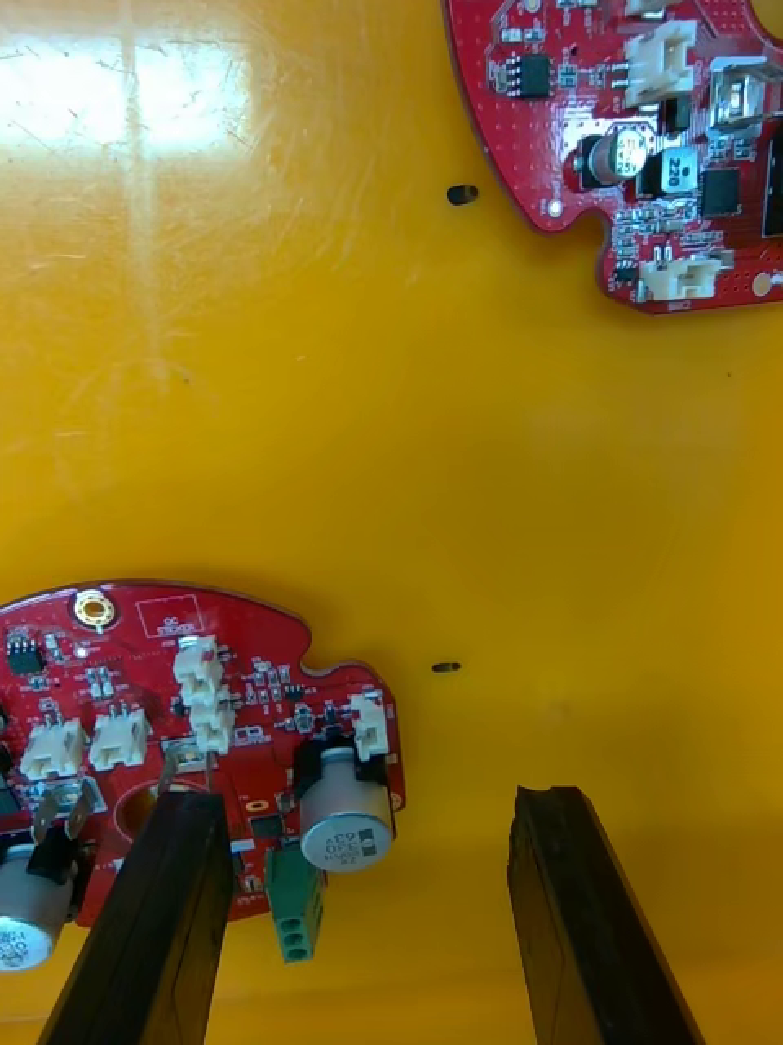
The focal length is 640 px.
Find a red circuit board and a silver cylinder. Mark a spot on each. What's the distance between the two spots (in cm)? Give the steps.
Red circuit board: at (265, 676), depth ≈ 11.1 cm
Silver cylinder: at (338, 822), depth ≈ 10.7 cm
Difference in the image plane ≈ 2.7 cm
Depth difference = 11.1 - 10.7 = 0.4 cm
Total distance = √(difference in the image plane² + depth difference²) = √(2.7² + 0.4²) = 2.7 cm
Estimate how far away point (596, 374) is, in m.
0.113
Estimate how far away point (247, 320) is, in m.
0.105
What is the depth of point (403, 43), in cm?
9.5
